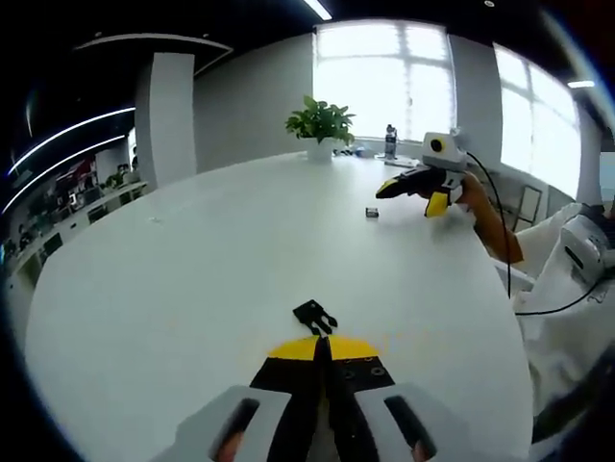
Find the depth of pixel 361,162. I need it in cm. 96.8 centimetres.
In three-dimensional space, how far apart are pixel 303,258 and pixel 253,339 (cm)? 10.5 centimetres.
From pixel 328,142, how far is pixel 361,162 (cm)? 19.9 centimetres.
